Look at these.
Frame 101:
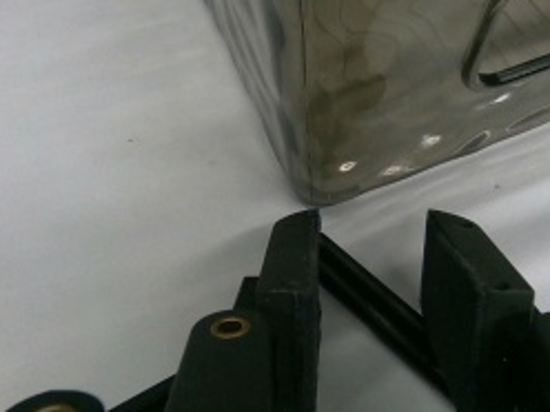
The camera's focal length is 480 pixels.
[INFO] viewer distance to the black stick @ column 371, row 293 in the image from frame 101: 4 in
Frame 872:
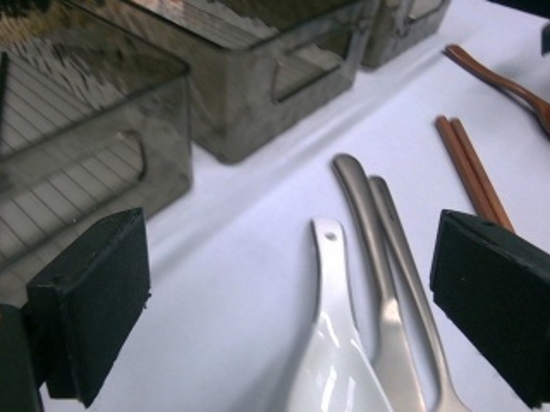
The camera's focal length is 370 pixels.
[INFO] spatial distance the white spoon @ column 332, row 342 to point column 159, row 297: 3 in
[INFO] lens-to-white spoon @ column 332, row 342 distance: 6 in
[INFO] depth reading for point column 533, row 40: 16 in
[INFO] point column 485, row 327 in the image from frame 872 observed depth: 3 in
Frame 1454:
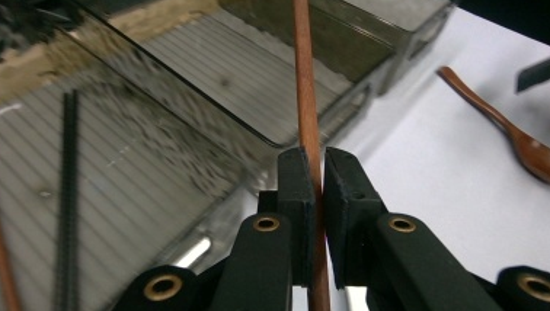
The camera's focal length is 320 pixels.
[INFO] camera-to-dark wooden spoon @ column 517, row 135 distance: 12 in
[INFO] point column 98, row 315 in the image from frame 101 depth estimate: 4 in
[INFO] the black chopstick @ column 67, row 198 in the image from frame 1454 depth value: 9 in
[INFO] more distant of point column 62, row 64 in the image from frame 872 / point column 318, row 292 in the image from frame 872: point column 62, row 64 in the image from frame 872
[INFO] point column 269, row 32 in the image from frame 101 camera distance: 3 in
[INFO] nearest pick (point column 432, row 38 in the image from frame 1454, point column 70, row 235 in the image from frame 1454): point column 70, row 235 in the image from frame 1454
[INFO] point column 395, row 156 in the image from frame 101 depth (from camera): 4 in
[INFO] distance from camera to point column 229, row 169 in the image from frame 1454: 7 in
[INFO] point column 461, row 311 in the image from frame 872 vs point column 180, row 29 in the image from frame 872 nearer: point column 461, row 311 in the image from frame 872
